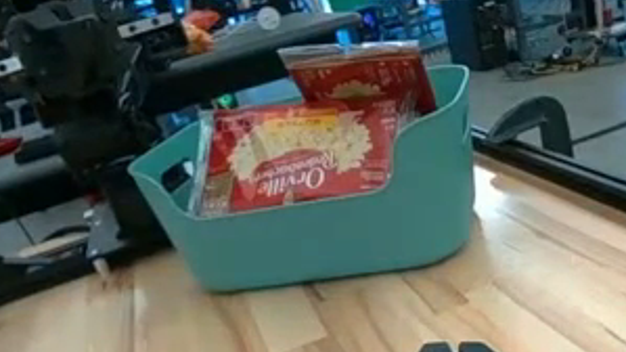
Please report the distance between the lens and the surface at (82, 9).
59.6 cm
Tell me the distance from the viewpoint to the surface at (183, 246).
56.1 cm
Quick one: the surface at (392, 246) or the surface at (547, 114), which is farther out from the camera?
The surface at (547, 114)
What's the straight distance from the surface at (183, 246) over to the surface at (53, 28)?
19.1 cm
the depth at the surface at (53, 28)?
55.7 cm
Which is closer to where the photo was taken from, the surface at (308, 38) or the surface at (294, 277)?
The surface at (294, 277)
